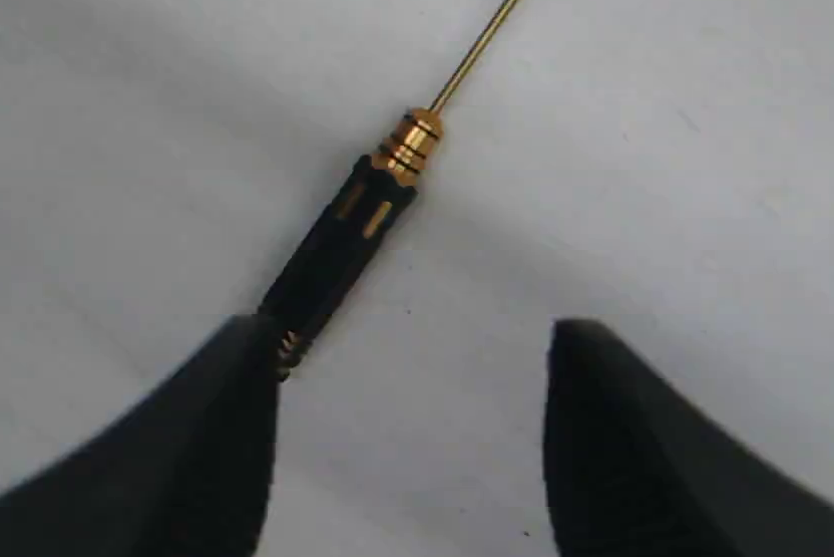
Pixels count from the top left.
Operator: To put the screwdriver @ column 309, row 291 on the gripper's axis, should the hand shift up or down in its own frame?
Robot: down
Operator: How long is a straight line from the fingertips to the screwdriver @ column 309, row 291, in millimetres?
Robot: approx. 130 millimetres
